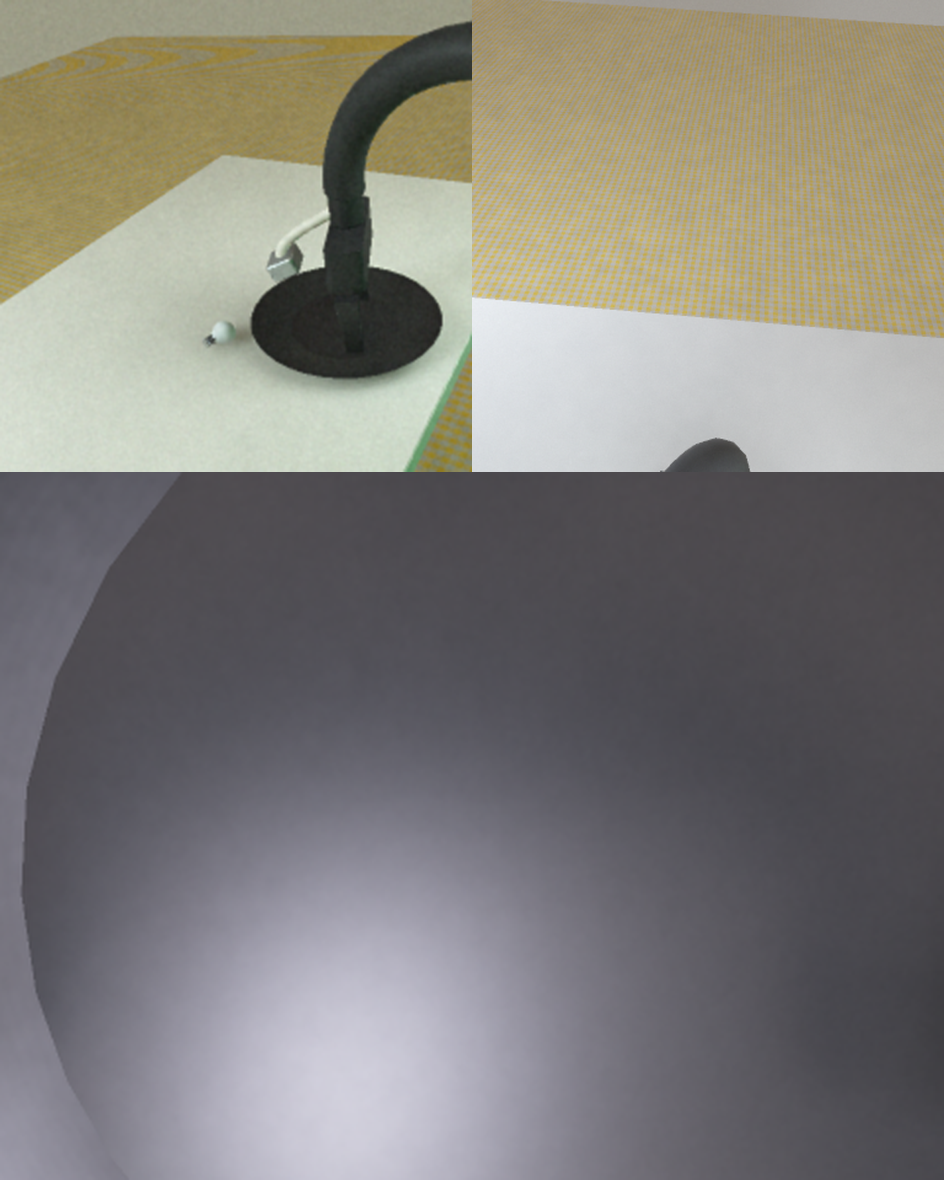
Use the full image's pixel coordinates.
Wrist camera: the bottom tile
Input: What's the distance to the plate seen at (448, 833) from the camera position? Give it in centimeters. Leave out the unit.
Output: 10.9
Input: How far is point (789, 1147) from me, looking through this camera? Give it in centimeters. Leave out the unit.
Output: 12.7
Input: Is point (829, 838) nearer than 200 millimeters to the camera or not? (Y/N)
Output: Y
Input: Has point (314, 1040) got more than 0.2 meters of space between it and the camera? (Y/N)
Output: N
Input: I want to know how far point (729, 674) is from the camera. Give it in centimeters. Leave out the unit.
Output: 10.3
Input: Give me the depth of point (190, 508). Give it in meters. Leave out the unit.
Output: 0.096
